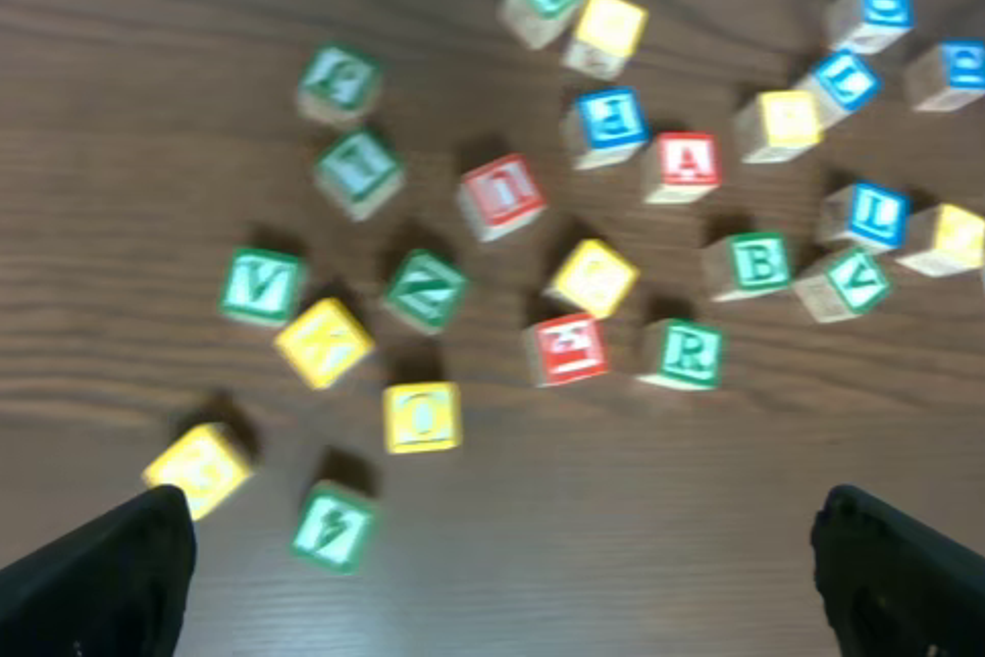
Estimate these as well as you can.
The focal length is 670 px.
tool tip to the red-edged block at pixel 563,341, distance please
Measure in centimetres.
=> approx. 22.3cm
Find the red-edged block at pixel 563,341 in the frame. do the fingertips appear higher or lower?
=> lower
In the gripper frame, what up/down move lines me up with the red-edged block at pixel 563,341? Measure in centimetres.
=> 8.9cm down
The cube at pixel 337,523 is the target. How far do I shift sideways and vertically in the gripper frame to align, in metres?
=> 0.069m to the left / 0.144m down
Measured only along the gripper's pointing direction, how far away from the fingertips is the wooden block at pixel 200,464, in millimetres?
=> approx. 148mm
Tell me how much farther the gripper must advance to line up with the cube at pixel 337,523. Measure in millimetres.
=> approx. 142mm
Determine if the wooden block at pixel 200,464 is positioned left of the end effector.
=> yes
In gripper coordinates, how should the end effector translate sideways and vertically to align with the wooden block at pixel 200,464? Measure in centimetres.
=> 12.6cm to the left / 11.8cm down
